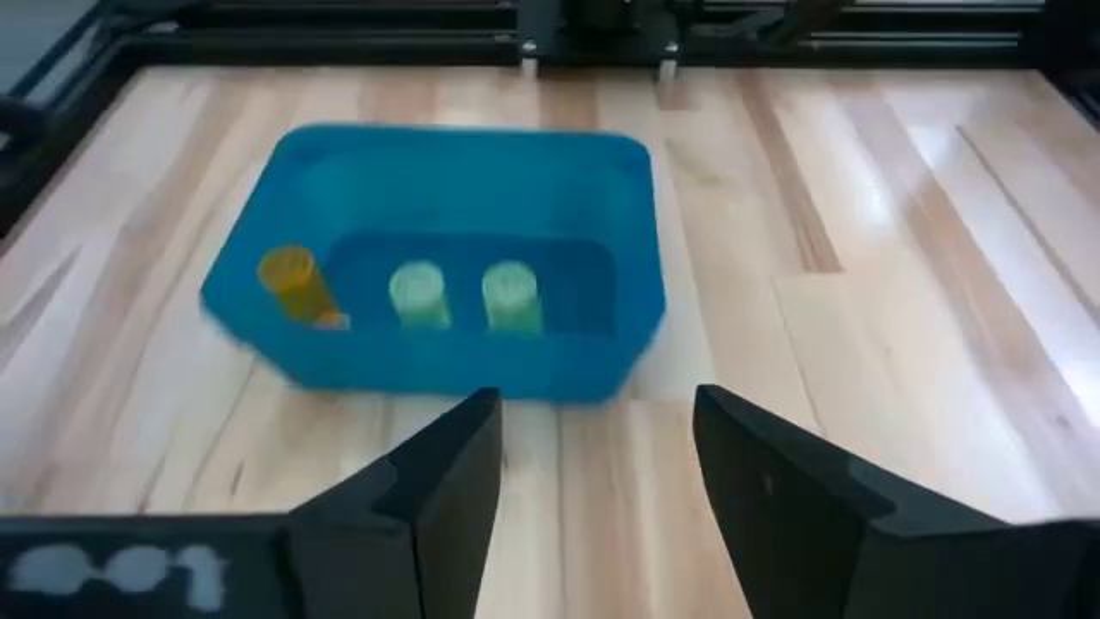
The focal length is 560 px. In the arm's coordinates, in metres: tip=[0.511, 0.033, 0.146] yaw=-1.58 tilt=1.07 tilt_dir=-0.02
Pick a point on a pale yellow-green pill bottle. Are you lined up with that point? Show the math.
Pale yellow-green pill bottle: pixel (509, 286)
Spot straight below the gripper: (580, 605)
Gap right in the image ≈ -0.028 m
Gap up in the image ≈ 0.103 m
Image right, in the arm's axes = (cos(yaw), sin(yaw)) = (cos(-1.58), sin(-1.58)) = (-0.009, -1.000)
Image up, in the arm's axes = (-sin(yaw), cos(yaw)) = (1.000, -0.009)
Move = gap right · image right + gap up · image up = -0.028 · (-0.009, -1.000) + 0.103 · (1.000, -0.009) = (0.103, 0.027) m
Goal = tip + move = (0.511, 0.033) + (0.103, 0.027) = (0.614, 0.060) m
Length of the move = √(0.103² + 0.027²) = 0.106 m
Lined up (within 0.02 m)? 0.106 ≥ 0.02, so no
